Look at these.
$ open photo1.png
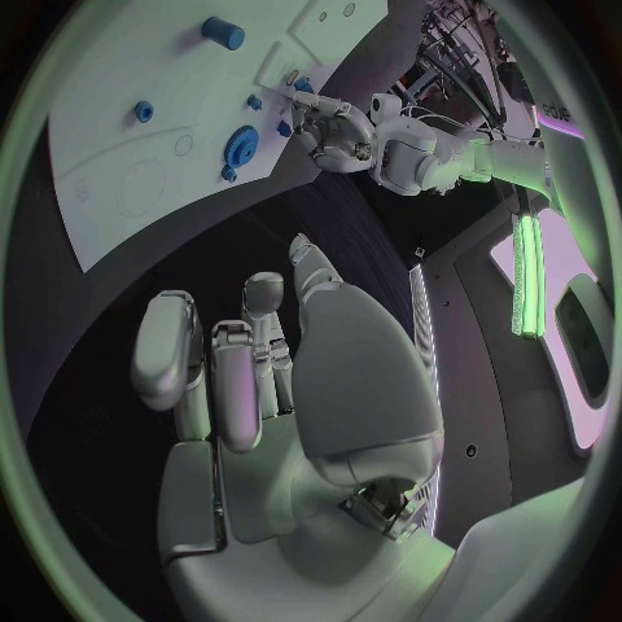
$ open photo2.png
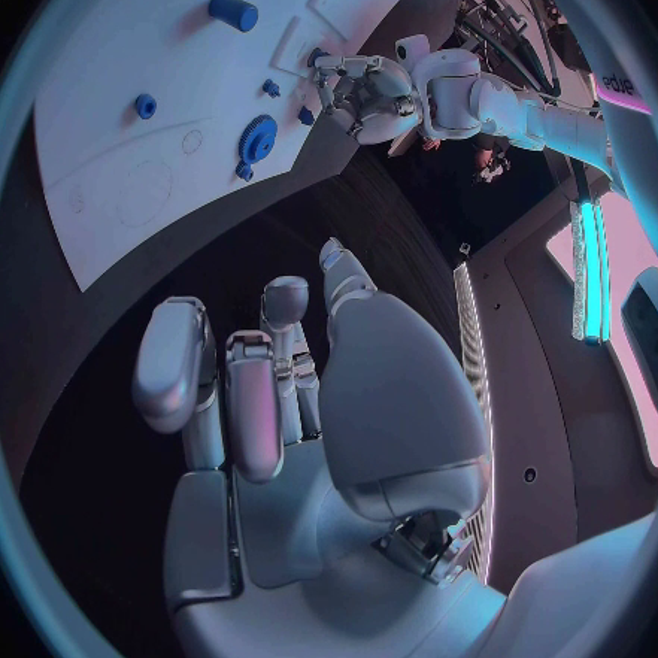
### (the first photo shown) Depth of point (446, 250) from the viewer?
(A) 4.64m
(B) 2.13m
B

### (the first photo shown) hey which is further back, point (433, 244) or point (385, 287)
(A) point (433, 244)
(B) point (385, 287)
A

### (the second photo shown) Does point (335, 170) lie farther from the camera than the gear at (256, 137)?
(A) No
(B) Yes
B

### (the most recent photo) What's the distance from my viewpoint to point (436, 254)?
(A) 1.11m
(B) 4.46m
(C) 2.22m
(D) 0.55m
C

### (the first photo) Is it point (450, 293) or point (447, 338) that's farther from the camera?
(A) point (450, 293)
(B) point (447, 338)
A

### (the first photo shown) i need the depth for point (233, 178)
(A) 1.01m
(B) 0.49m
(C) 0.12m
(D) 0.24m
D

